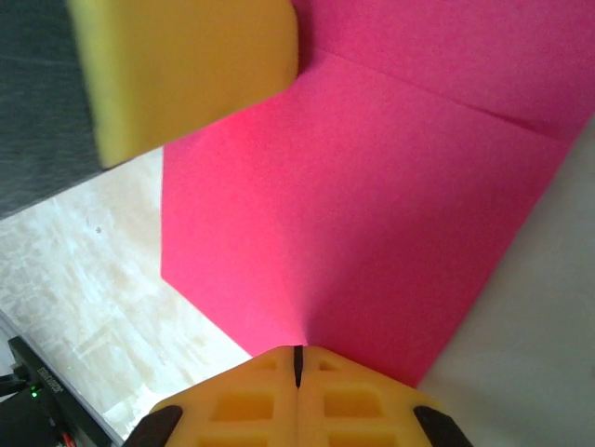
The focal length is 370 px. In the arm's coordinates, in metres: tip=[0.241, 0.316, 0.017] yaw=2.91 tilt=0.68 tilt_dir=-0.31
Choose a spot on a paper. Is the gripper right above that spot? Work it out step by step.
Paper: at (372, 206)
Where the gripper would land: (316, 351)
Error right in the picture ≈ 0.012 m
Error up in the picture ≈ 0.044 m
Picture right, in the arm's axes = (cos(yaw), sin(yaw)) = (cos(2.91), sin(2.91)) = (-0.973, 0.230)
Picture up, in the arm's axes = (-sin(yaw), cos(yaw)) = (-0.230, -0.973)
Move = error right × picture right + error up × picture up = 0.012 × (-0.973, 0.230) + 0.044 × (-0.230, -0.973) = (-0.022, -0.040) m
New position = tip + move = (0.241, 0.316) + (-0.022, -0.040) = (0.219, 0.276) m
Distance to move = √((-0.022)² + (-0.040)²) = 0.046 m
Lined up (within 0.02 m)? 0.046 ≥ 0.02, so no
